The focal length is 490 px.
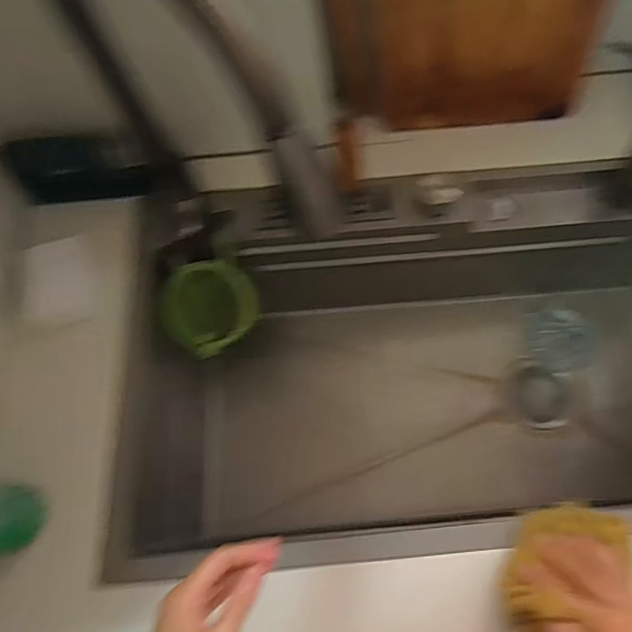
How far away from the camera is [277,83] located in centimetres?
33.8

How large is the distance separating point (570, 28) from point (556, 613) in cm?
59.1

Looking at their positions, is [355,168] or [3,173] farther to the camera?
[3,173]

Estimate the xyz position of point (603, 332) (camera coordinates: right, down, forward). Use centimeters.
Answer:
(40.9, 2.3, 64.2)

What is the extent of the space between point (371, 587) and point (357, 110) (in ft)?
1.791

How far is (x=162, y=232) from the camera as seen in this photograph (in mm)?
607

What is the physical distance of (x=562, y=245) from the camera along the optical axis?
2.112 feet

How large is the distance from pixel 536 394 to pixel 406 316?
0.224 metres

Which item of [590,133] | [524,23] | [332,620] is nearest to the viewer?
[332,620]

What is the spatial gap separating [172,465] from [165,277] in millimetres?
265

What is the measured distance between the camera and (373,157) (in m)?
0.583

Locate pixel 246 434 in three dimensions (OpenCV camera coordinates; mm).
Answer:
(-92, 167, 696)

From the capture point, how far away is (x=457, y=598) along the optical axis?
0.439m

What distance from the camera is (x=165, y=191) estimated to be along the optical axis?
596 mm

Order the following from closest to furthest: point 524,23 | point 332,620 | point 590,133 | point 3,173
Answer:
point 332,620 < point 524,23 < point 590,133 < point 3,173

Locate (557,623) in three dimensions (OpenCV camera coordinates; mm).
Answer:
(193, 248, 354)

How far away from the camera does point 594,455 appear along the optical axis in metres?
0.619

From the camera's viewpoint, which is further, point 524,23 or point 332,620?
point 524,23

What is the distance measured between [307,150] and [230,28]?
9.2 cm

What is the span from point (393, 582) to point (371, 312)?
36.4 cm

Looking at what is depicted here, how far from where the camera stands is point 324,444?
710mm

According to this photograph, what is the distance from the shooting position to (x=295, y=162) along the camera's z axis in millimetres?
376

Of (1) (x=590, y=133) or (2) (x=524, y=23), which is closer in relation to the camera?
(2) (x=524, y=23)
